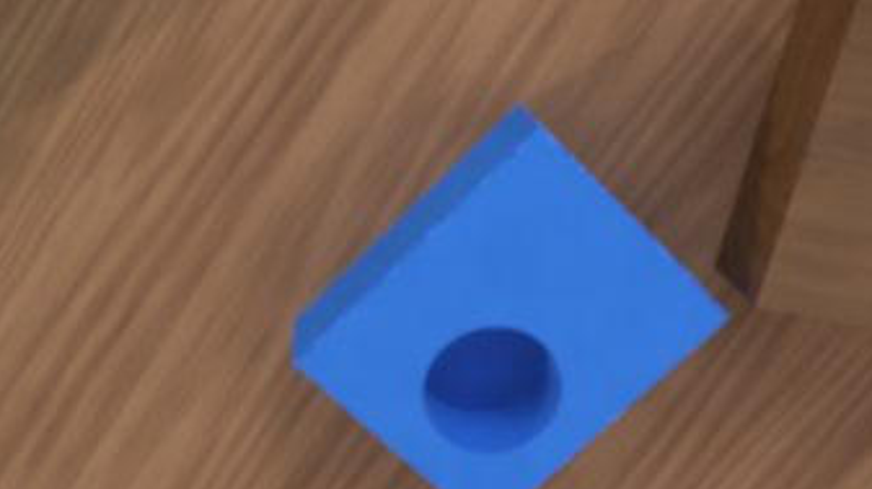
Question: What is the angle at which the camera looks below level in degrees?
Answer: 69°

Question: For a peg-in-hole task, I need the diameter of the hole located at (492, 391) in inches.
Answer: 1 inch

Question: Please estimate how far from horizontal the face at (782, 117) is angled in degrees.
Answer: 90°

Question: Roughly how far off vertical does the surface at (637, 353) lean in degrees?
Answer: 90°

